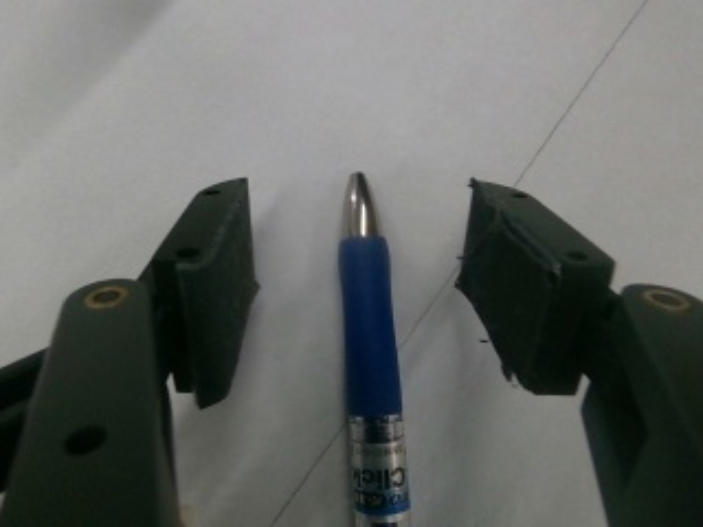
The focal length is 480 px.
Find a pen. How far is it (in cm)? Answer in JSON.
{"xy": [374, 387], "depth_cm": 10.0}
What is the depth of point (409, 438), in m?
0.109
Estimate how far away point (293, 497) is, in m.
0.105
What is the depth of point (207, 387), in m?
0.081
